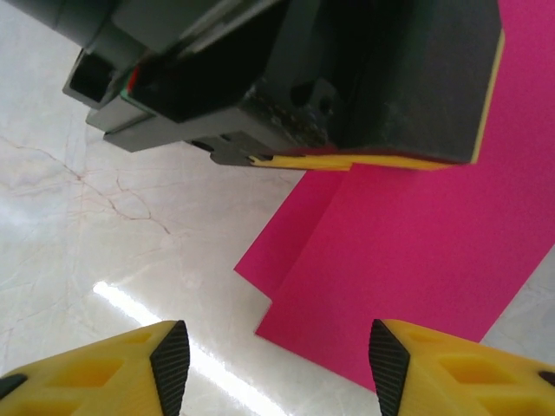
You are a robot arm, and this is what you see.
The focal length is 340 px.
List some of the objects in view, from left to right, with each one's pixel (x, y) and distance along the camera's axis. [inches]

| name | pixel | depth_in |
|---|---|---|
| pink paper sheet | [273, 253] | 5.8 |
| pink paper sheet | [448, 250] | 5.4 |

